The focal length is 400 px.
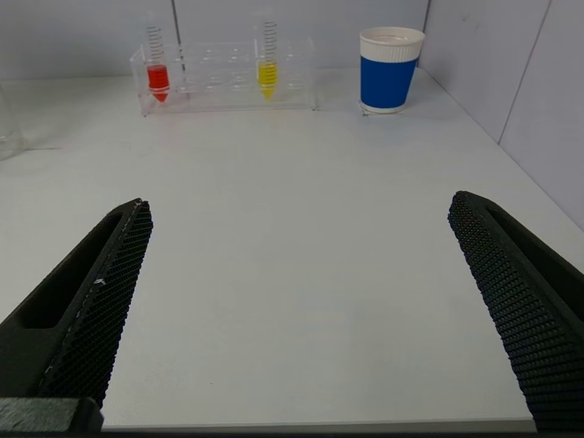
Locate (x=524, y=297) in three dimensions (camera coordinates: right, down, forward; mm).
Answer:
(50, 17, 87)

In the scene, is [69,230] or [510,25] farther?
[510,25]

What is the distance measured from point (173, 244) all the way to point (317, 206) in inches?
5.22

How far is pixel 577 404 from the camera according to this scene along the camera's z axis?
0.233ft

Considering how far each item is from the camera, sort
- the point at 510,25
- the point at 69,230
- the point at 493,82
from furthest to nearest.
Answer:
1. the point at 493,82
2. the point at 510,25
3. the point at 69,230

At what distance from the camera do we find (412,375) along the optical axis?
0.765 feet

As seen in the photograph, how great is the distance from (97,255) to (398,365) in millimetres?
196

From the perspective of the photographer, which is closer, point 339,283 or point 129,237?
point 129,237

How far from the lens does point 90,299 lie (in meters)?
0.08

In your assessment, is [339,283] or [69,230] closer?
[339,283]

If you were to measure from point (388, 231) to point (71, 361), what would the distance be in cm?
29.2

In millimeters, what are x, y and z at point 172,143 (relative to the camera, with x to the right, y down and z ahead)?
(-143, -89, 466)

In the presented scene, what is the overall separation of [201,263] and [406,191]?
205mm

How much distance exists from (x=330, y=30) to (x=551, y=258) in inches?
25.19

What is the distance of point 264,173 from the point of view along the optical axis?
0.41m

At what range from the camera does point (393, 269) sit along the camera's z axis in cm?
30.2

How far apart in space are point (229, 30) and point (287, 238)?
454mm

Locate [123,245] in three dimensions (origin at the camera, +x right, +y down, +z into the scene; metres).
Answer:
(-0.045, 0.007, 0.102)

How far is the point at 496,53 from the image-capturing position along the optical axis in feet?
1.50

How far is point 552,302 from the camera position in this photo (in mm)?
80

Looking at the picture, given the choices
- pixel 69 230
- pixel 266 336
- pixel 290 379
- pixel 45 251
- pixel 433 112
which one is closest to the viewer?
pixel 290 379

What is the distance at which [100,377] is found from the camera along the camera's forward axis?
8.4 centimetres

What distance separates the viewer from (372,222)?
34.6 cm
